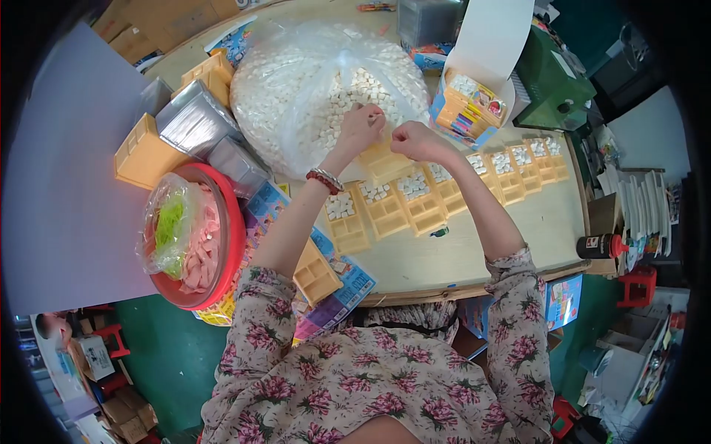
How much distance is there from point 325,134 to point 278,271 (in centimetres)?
27.5

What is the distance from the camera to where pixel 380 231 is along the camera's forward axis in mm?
482

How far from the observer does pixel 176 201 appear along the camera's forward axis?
0.373m

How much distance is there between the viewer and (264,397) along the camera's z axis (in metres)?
0.161

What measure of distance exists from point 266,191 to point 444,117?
1.488 ft

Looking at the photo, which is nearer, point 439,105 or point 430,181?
point 439,105

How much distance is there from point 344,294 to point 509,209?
0.443m

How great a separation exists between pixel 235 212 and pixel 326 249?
208mm

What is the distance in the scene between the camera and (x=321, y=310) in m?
0.464

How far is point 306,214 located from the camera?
319 mm

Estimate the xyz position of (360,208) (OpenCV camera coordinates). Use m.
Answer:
(0.021, -0.045, 0.486)

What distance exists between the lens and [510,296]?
0.776 feet

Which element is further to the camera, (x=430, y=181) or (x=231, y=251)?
(x=430, y=181)

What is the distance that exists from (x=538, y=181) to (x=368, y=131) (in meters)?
0.493

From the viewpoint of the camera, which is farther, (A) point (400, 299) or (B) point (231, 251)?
(A) point (400, 299)

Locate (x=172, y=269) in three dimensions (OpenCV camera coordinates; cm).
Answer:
(-39.8, 8.9, 38.6)

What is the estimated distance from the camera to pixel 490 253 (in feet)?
0.977

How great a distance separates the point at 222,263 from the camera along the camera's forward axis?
1.152 feet

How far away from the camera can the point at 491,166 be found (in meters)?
0.463

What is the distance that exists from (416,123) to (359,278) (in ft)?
1.074

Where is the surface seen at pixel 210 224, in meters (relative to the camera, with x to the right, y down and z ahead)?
(-0.298, -0.010, 0.420)
